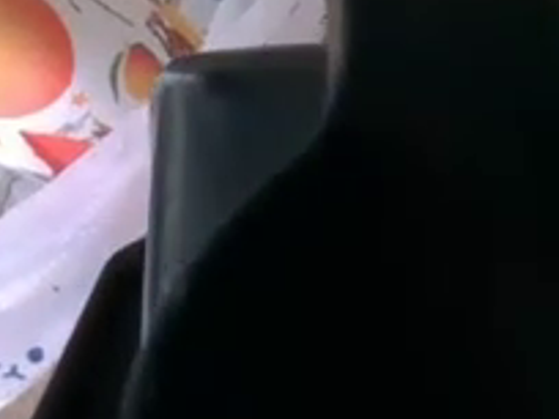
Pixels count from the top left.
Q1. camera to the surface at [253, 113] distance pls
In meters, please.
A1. Approximately 0.076 m

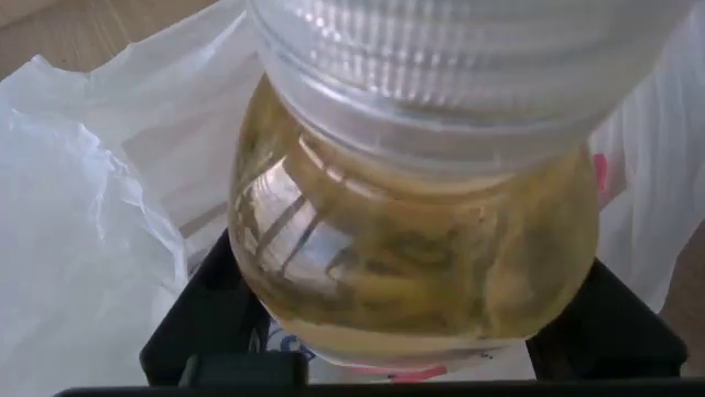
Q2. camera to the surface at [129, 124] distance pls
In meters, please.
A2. Approximately 0.154 m

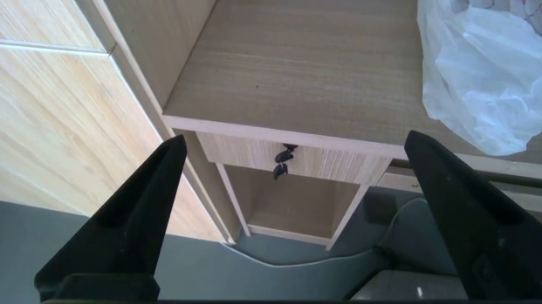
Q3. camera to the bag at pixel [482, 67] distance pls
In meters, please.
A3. Approximately 0.311 m

